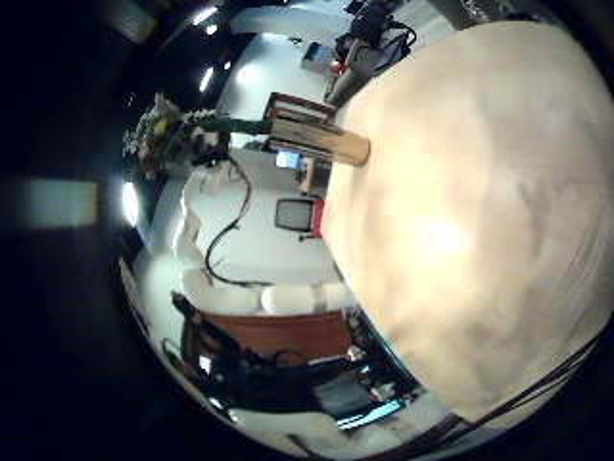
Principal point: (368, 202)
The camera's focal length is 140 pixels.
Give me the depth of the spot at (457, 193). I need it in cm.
19.1 centimeters
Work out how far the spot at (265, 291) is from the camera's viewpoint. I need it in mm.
325 millimeters
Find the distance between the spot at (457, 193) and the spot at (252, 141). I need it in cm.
405.1 centimeters
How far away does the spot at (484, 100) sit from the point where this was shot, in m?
0.146 meters
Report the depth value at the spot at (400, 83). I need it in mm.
322 millimeters
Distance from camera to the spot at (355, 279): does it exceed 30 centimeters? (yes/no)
yes
